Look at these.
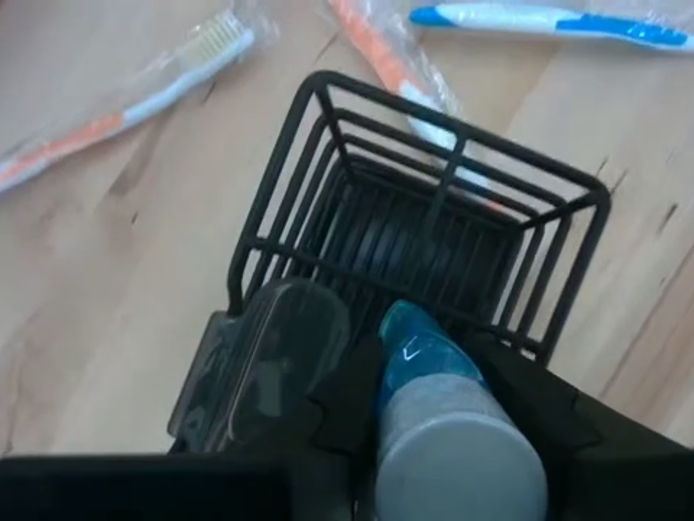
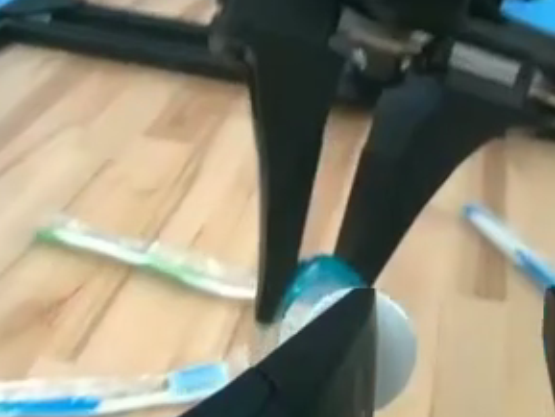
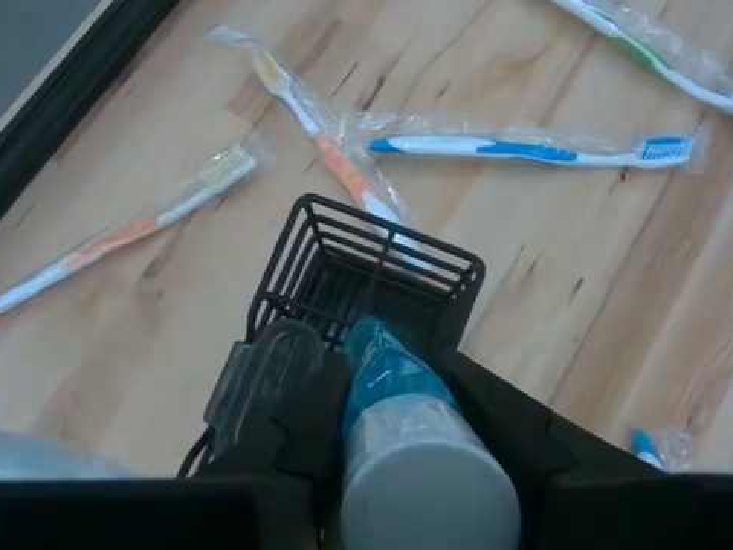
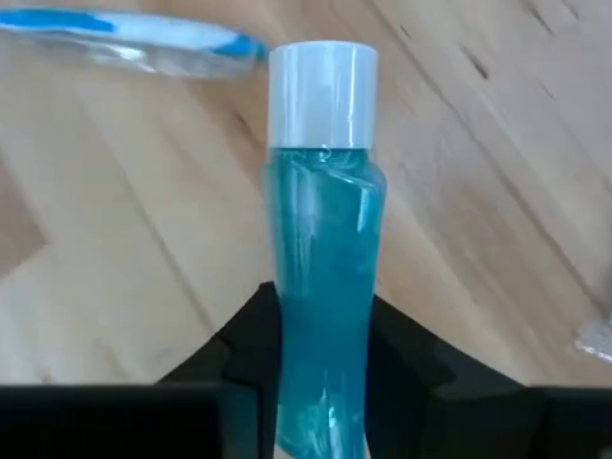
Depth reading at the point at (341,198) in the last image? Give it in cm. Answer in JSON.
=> {"answer_cm": 7.7}
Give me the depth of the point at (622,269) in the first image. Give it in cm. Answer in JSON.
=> {"answer_cm": 19.2}
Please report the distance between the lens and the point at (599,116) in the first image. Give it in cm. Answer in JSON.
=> {"answer_cm": 19.5}
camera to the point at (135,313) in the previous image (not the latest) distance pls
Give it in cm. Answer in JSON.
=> {"answer_cm": 27.5}
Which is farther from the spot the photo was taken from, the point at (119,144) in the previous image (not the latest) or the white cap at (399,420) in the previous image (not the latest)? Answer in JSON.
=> {"answer": "point at (119,144) in the previous image (not the latest)"}
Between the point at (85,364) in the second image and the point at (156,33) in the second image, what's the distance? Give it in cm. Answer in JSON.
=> {"answer_cm": 38.5}
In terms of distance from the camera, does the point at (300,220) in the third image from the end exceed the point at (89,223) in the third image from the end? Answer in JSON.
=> {"answer": false}
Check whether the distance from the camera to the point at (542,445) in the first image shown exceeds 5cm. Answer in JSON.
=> {"answer": true}
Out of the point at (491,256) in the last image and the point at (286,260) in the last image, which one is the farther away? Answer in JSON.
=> {"answer": "point at (491,256) in the last image"}
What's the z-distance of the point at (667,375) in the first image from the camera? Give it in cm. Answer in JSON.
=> {"answer_cm": 18.9}
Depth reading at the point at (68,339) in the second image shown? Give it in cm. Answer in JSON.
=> {"answer_cm": 38.6}
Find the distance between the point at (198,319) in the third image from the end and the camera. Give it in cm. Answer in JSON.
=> {"answer_cm": 39.5}
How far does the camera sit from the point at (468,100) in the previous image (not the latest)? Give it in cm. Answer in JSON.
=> {"answer_cm": 30.4}
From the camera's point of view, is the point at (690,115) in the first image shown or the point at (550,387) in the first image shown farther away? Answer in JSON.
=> {"answer": "point at (690,115) in the first image shown"}
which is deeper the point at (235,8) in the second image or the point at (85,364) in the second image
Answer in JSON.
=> {"answer": "point at (85,364) in the second image"}
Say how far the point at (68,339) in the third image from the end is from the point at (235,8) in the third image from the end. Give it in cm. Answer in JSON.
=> {"answer_cm": 29.6}
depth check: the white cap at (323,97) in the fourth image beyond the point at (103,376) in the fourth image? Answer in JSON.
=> {"answer": false}
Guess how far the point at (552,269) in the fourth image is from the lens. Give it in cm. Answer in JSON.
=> {"answer_cm": 14.9}
